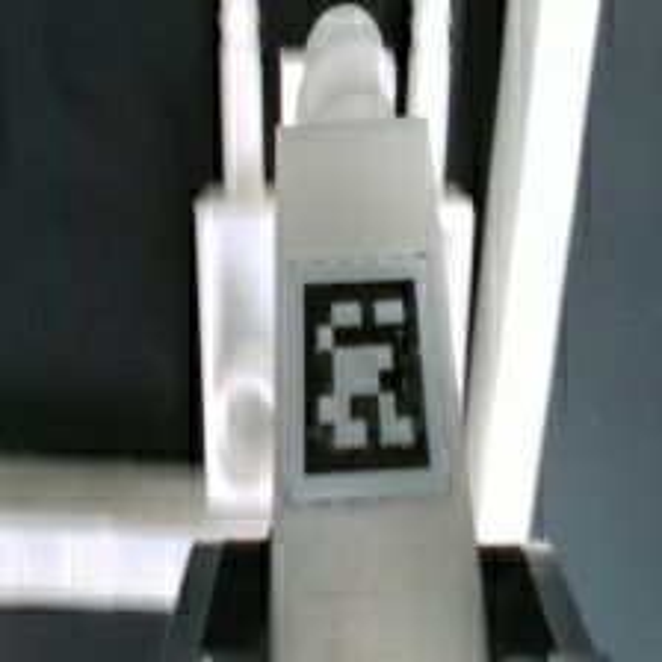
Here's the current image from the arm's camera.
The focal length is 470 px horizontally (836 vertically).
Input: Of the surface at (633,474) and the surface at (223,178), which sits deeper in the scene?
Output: the surface at (633,474)
